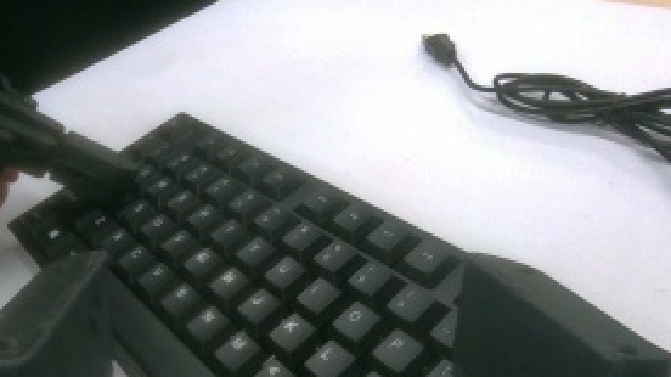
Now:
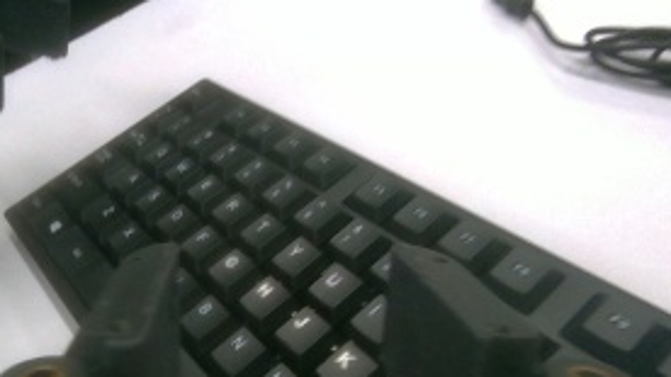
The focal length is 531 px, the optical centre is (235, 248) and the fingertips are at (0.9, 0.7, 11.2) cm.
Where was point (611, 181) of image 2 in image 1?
[507, 193]
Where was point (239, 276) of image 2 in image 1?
[209, 268]
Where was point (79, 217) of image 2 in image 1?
[74, 226]
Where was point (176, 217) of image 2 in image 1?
[157, 224]
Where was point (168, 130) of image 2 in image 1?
[151, 154]
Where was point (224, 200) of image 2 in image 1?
[197, 210]
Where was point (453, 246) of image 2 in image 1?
[377, 240]
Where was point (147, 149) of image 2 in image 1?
[132, 170]
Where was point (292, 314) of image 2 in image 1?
[251, 296]
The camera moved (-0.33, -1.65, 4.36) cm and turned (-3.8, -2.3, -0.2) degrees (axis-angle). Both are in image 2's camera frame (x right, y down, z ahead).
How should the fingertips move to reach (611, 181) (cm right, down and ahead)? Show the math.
Same point in image 1: (507, 193)
Lens distortion: small
With the camera's turn undone = (507, 193) rotated by (3.8, 2.3, 0.2) degrees = (537, 157)
Parallax in x = 537 - 611 = -74 px
Pixels from centre = 537 - 235 = 302 px
Depth = (focal length * move right - pixels from centre * move ahead) / parallax = (531 * (-0.33) - 302 * 4.36) / (-74) = (-175.23 - 1316.72) / (-74) = -1491.95 / (-74) = 20.2 cm
Right of the camera ~ 14.5 cm
Down from the camera ~ -2.6 cm
Offset = (right, down, depth) - fingertips = (14.5, -2.6, 20.2) - (0.9, 0.7, 11.2) = (13.6, -3.3, 9.0) cm
Would the fingertips close on that exact spot? no
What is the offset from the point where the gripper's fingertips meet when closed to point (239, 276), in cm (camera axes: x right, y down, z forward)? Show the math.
Same point in image 1: (209, 268)
Lens distortion: small
With the camera's turn undone = (209, 268) rotated by (3.8, 2.3, 0.2) degrees = (230, 233)
Parallax in y = 233 - 276 = -43 px
Pixels from centre = 233 - 248 = -15 px
Depth = (focal length * move down - pixels from centre * move ahead) / parallax = (531 * (-1.65) - (-15) * 4.36) / (-43) = (-876.15 - (-65.4)) / (-43) = -810.75 / (-43) = 18.9 cm
Right of the camera = (x - centre x) * depth / focal length = (239 - 235) * 18.9 / 531 = 0.1 cm
Down from the camera = (y - centre y) * depth / focal length = (276 - 248) * 18.9 / 531 = 1.0 cm
Offset = (right, down, depth) - fingertips = (0.1, 1.0, 18.9) - (0.9, 0.7, 11.2) = (-0.8, 0.3, 7.7) cm
Would the fingertips close on that exact spot? no
